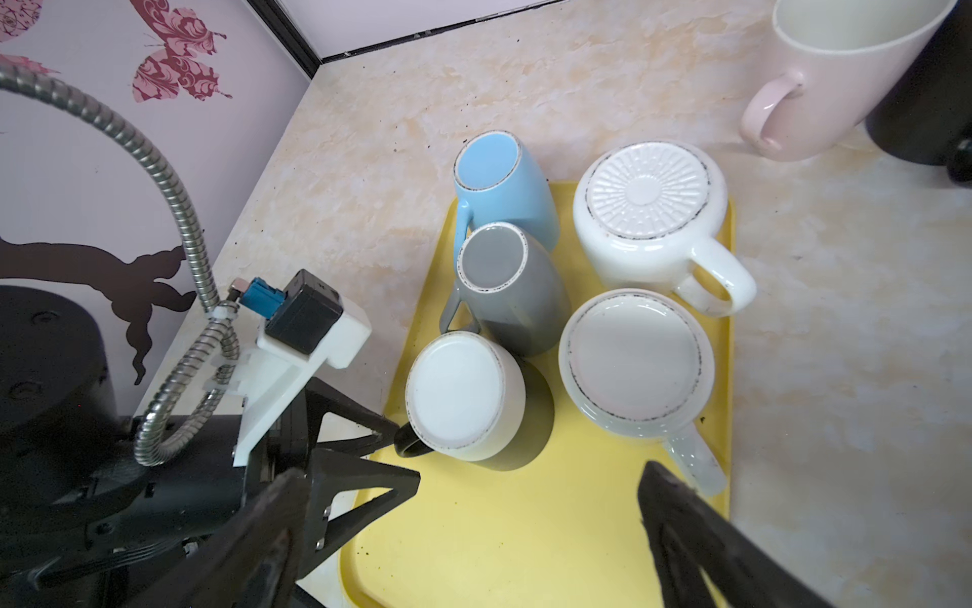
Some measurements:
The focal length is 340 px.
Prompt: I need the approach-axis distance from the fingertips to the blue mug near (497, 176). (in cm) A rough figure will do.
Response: Around 21 centimeters.

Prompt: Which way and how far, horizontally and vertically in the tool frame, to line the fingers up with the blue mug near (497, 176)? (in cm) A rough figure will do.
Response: Right: 2 centimeters and up: 4 centimeters.

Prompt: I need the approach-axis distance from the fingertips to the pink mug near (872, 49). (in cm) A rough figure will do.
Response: Around 16 centimeters.

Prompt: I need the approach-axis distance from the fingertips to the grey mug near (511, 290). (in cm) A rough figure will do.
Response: Around 14 centimeters.

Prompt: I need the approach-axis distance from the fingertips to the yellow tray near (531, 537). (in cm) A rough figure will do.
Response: Around 8 centimeters.

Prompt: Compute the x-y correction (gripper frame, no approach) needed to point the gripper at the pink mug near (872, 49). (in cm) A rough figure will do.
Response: Right: 23 centimeters and up: 11 centimeters.

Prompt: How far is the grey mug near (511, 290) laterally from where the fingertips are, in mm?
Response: Right: 28 millimeters.

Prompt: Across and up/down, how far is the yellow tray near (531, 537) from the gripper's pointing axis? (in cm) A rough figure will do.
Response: Right: 5 centimeters and down: 18 centimeters.

